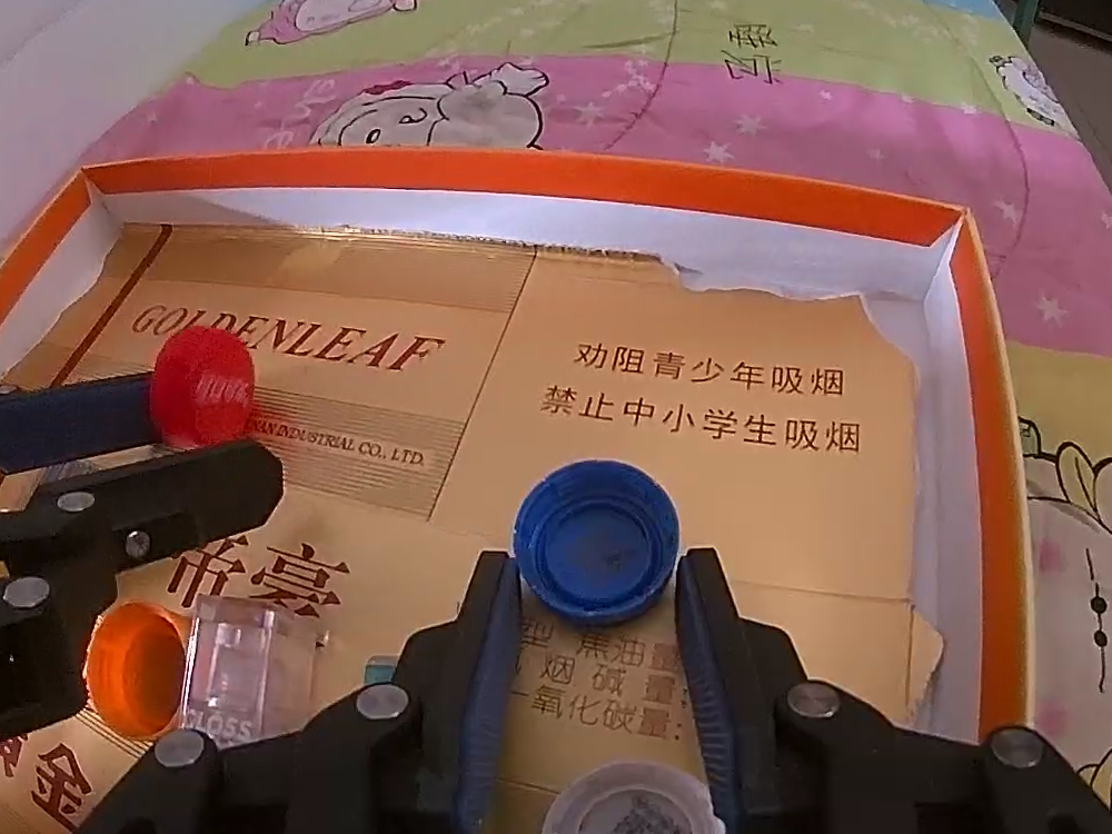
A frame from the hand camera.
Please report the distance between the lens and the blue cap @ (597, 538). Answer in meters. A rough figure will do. Around 0.13 m.
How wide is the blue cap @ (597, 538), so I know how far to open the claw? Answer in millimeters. Approximately 31 mm.
